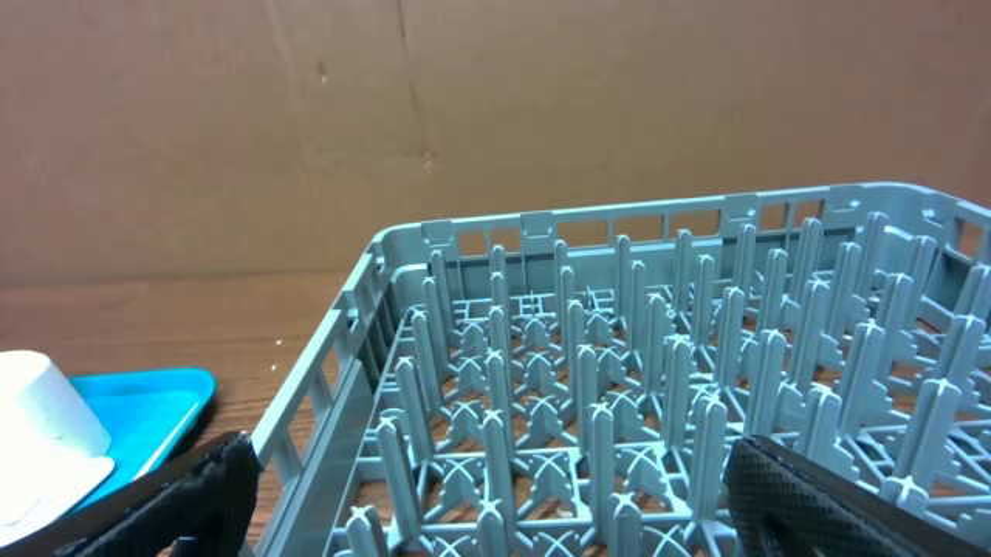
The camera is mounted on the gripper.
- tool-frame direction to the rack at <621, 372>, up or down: Down
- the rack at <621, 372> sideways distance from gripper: Right: 93 millimetres
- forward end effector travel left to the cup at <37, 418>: 185 millimetres
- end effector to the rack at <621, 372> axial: 231 millimetres
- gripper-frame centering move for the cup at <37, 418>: Left: 299 millimetres / down: 150 millimetres
